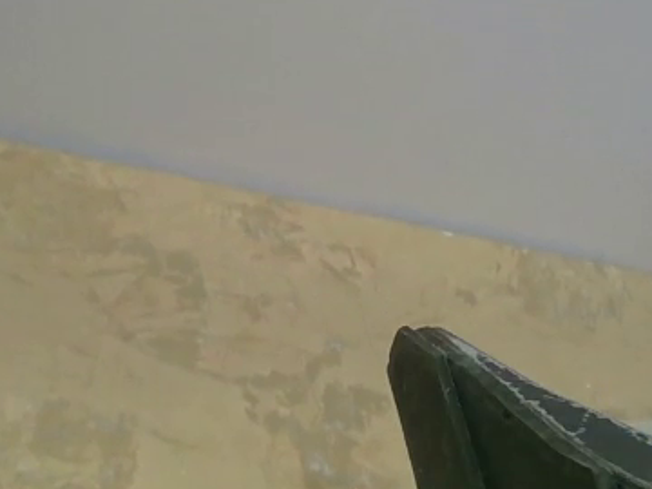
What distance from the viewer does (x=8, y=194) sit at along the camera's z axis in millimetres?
581

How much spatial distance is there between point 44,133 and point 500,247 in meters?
0.454

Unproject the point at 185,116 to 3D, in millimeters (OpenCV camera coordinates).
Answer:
(-114, -103, 617)

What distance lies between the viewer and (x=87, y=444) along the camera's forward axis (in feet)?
1.683

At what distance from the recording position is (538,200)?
0.763 meters

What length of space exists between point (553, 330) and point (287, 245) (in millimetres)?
276

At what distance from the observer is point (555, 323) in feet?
2.564

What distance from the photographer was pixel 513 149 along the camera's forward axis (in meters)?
0.697

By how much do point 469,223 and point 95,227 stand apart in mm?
368

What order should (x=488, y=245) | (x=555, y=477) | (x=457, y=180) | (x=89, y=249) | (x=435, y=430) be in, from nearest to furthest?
1. (x=555, y=477)
2. (x=435, y=430)
3. (x=89, y=249)
4. (x=457, y=180)
5. (x=488, y=245)

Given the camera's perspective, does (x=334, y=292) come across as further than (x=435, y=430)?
Yes

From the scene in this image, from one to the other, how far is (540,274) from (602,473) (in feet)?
2.471

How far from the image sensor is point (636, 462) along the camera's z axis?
9.0cm

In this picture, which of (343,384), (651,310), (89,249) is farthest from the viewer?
(651,310)

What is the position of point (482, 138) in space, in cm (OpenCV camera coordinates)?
(12.9, -9.0, 68.0)

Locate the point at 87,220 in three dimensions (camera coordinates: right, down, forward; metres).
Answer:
(-0.191, -0.019, 0.602)

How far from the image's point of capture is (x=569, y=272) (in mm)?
831

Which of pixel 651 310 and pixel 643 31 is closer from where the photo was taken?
pixel 643 31

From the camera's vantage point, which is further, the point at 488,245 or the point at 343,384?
the point at 488,245

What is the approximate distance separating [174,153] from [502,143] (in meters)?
0.280

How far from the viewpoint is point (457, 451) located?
11.8 centimetres

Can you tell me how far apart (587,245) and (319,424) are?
0.382 m

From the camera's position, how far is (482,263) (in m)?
0.782
